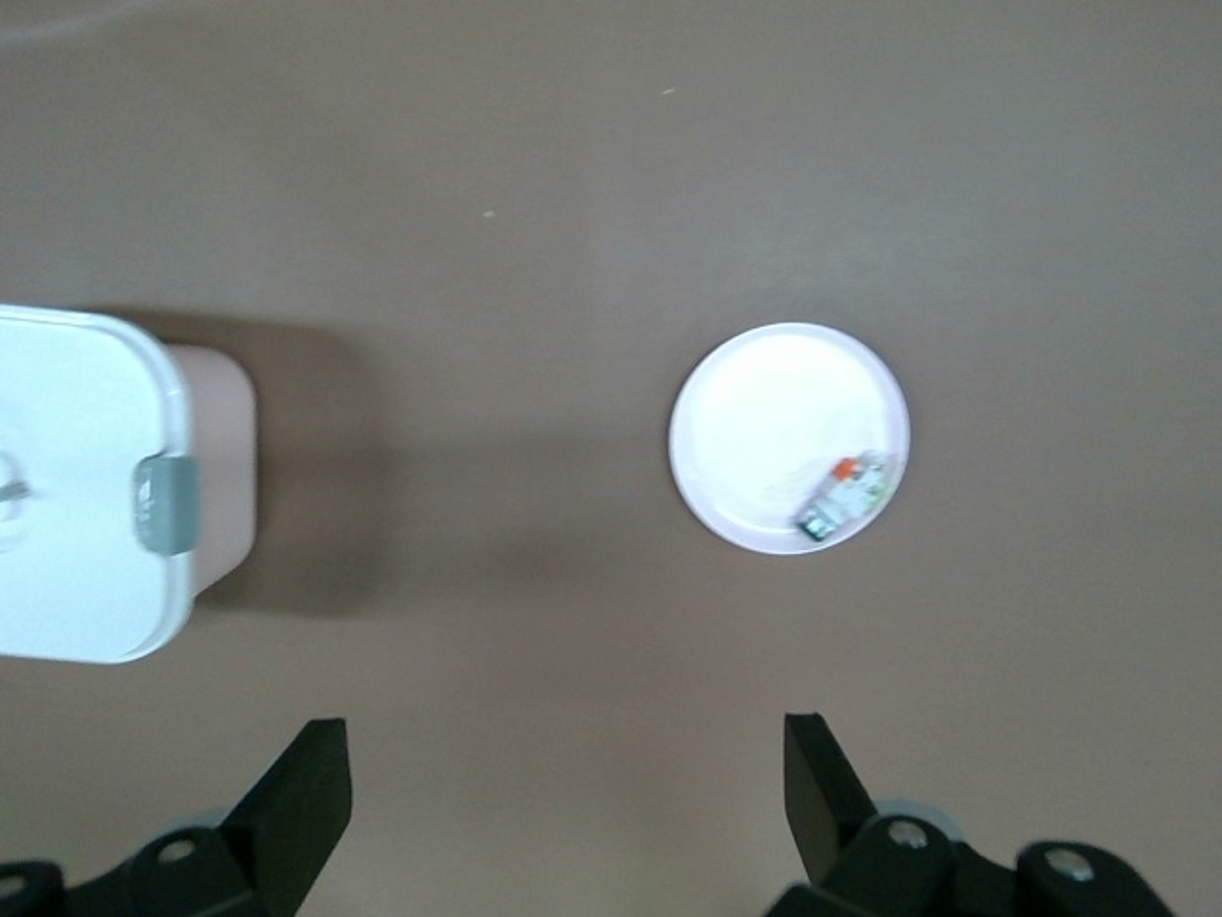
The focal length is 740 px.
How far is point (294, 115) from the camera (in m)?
0.588
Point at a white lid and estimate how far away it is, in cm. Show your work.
Position in the image: (96, 400)
Edges: (98, 316), (98, 661)
Size in the image = 661 - 316 = 345 px
Real size ≈ 23.7 cm
Depth = focal length * real size / size in the image = 740 * 23.7 / 345 = 50.8 cm
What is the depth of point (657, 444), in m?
0.610
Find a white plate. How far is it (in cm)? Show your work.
Position in the image: (791, 400)
Edges: (671, 438), (909, 438)
Size in the image = 909 - 671 = 238 px
Real size ≈ 18.8 cm
Depth = focal length * real size / size in the image = 740 * 18.8 / 238 = 58.5 cm
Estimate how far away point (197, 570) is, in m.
0.539
